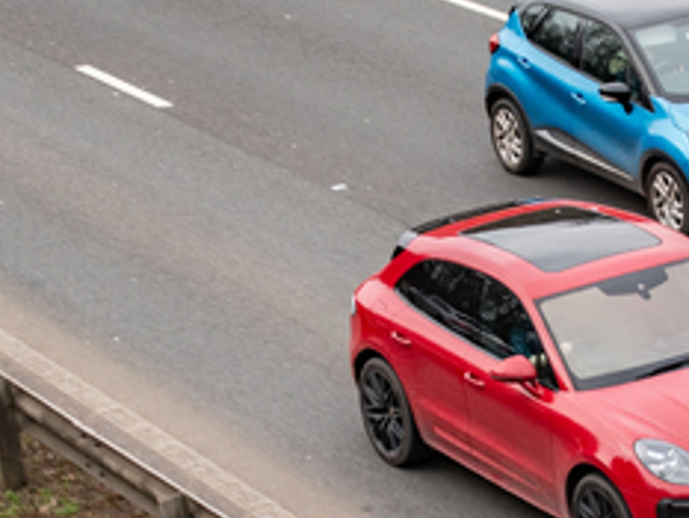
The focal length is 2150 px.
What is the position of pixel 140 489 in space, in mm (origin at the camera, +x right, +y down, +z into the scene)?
(-1010, 1150, 10851)

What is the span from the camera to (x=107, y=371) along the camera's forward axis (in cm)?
1392

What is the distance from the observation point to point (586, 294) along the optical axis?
37.6 ft

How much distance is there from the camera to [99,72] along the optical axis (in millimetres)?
19900

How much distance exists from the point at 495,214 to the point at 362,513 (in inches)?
82.5

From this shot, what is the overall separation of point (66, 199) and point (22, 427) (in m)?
5.14

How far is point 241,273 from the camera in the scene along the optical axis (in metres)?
15.3

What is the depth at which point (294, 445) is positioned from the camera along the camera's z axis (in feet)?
42.0

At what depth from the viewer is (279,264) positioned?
15.5 metres

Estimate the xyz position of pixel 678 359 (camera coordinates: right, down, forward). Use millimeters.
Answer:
(1739, 524, 11112)

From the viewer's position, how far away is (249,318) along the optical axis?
14.6m

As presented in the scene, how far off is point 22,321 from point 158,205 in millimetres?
2284

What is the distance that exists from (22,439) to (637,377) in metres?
3.71

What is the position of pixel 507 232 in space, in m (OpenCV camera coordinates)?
(0.93, -0.15, 12.34)

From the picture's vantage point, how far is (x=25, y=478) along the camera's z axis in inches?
478

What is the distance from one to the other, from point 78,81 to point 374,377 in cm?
796

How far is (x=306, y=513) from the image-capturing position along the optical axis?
1193 cm

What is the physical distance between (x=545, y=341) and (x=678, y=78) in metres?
4.86
